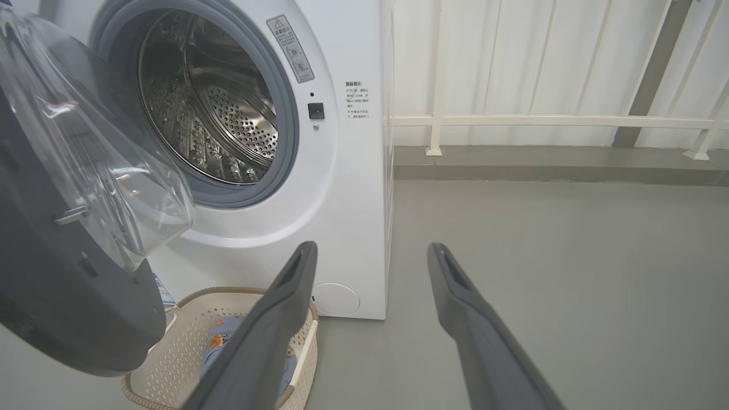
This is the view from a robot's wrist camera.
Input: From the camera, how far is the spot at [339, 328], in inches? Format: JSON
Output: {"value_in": 23.0}
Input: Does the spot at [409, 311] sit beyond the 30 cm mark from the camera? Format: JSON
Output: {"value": true}
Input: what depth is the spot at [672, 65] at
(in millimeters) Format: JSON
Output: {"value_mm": 935}
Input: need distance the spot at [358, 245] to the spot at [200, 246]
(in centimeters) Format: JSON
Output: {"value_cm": 29.9}
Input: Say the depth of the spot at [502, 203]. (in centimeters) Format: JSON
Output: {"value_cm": 90.9}
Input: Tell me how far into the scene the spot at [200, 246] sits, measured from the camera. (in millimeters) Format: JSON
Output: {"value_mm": 523}
